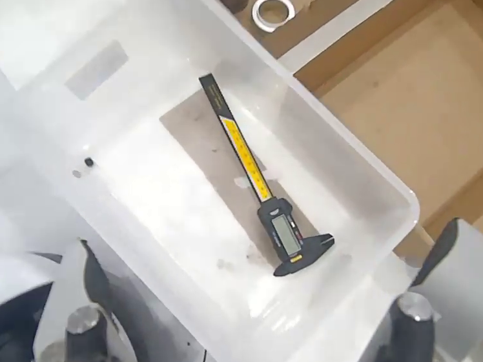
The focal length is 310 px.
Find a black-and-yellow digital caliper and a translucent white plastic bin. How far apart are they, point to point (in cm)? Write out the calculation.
Black-and-yellow digital caliper: at (296, 250), depth: about 31.2 cm
Translucent white plastic bin: at (101, 102), depth: about 30.8 cm
Difference across the image: about 24.7 cm
Depth difference = 31.2 - 30.8 = 0.4 cm
Total distance = sqrt(difference across the image^2 + depth difference^2) = sqrt(24.7^2 + 0.4^2) = 24.7 cm
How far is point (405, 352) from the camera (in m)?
0.071
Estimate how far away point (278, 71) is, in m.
0.251
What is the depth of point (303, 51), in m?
0.359
